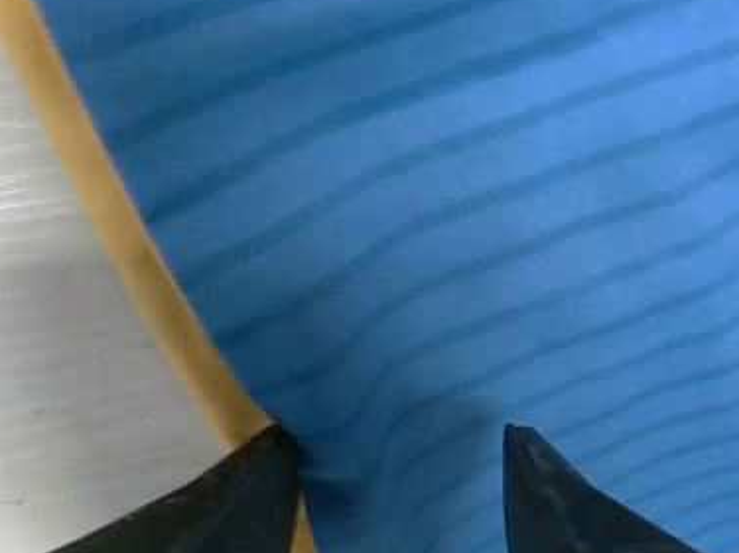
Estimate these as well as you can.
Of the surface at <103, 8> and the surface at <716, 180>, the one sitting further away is the surface at <716, 180>.
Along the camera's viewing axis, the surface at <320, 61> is 12cm out.
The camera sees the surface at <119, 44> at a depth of 11cm.
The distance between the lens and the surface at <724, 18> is 14cm.
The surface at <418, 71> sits 13cm from the camera.
